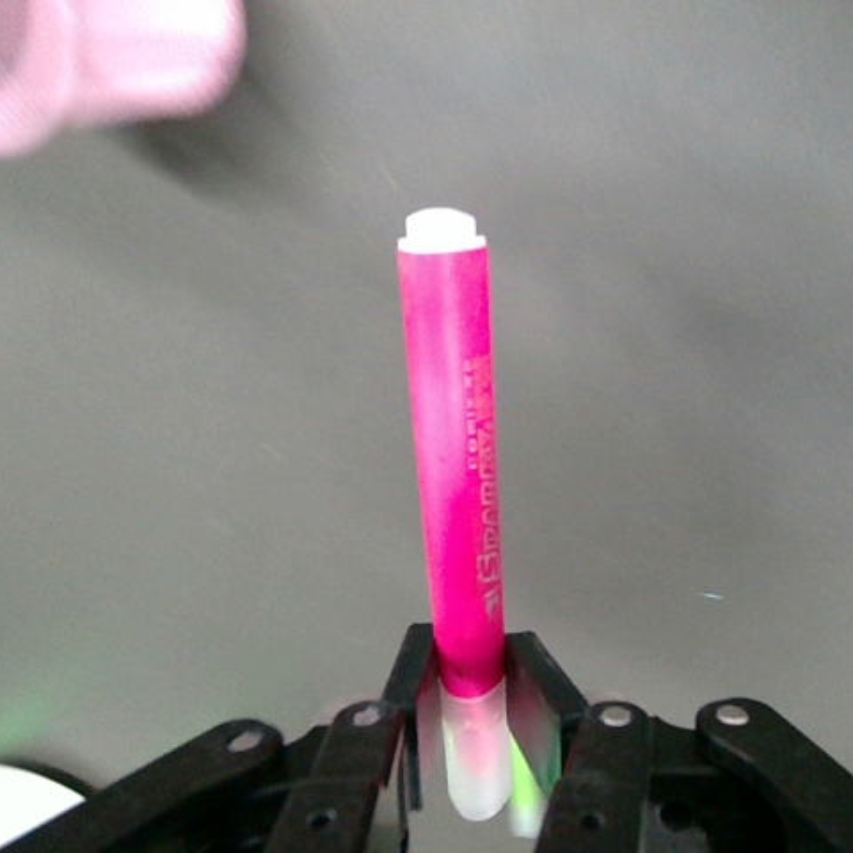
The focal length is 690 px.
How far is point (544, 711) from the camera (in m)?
0.123
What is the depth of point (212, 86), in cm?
27.3
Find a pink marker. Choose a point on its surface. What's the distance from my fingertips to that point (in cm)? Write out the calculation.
Where the fingertips would meet: pixel (481, 694), depth ≈ 16.4 cm
Pink marker: pixel (454, 482), depth ≈ 12.2 cm
Forward = object depth - fingertip depth = 12.2 - 16.4 = -4.2 cm
Right of the fingertips ≈ -0.2 cm
Down from the fingertips ≈ -5.4 cm
Distance = √(forward² + right² + down²) = √((-4.2)² + (-0.2)² + (-5.4)²) = 6.8 cm
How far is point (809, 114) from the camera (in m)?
0.246
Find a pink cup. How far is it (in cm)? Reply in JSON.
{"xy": [77, 71], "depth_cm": 24.5}
